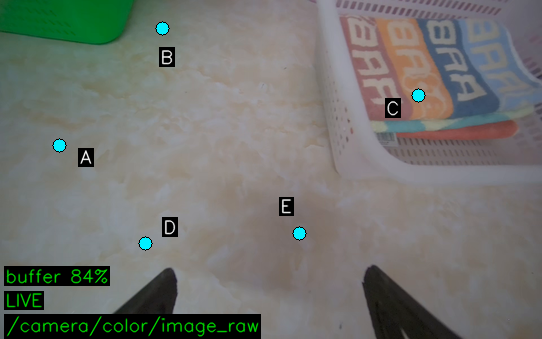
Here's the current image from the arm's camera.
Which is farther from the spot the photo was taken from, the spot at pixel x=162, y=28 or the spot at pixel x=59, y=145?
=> the spot at pixel x=162, y=28
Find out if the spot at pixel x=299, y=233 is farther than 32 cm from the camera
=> no
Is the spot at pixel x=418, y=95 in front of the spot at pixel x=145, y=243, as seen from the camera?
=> no
